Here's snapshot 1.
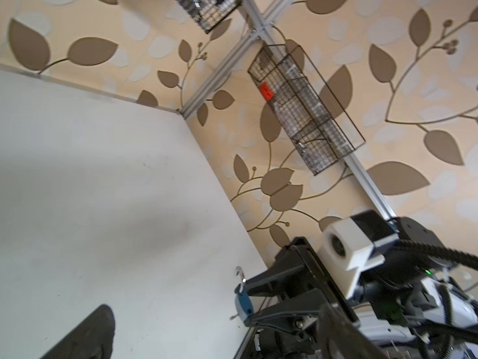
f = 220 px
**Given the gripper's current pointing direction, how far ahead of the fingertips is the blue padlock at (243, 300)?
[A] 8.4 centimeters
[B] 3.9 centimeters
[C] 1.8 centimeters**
[A]

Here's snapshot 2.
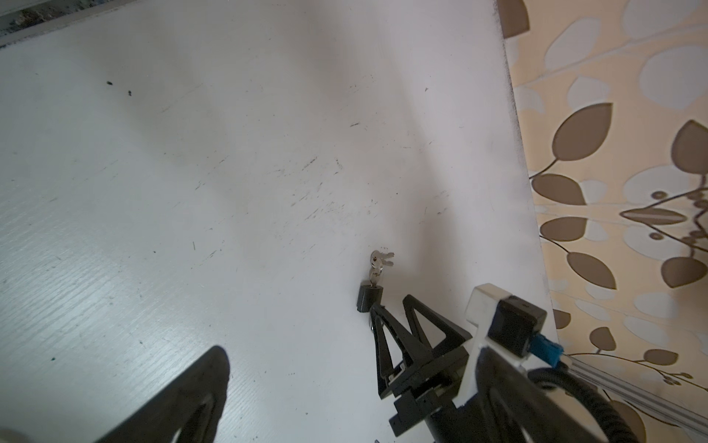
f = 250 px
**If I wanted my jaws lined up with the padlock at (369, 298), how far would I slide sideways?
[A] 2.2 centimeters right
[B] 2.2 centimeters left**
[A]

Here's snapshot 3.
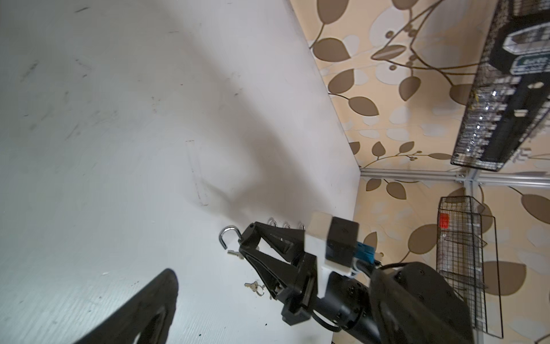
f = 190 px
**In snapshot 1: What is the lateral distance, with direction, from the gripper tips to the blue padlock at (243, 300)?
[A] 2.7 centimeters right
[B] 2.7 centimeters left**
[A]

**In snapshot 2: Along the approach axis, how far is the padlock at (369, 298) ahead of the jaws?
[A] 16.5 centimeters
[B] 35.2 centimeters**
[A]

